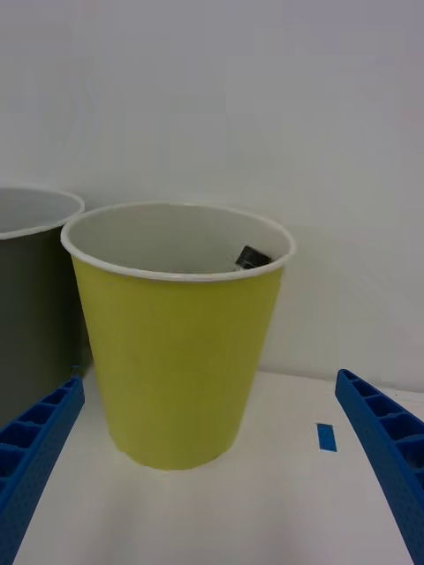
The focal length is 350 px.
farther target (the surface at (172, 430), the surface at (326, 460)) = The surface at (326, 460)
farther target (the surface at (97, 456), the surface at (179, 525)) = The surface at (97, 456)
camera-to-surface at (298, 24) distance = 330 mm
depth at the surface at (122, 2) = 338 mm
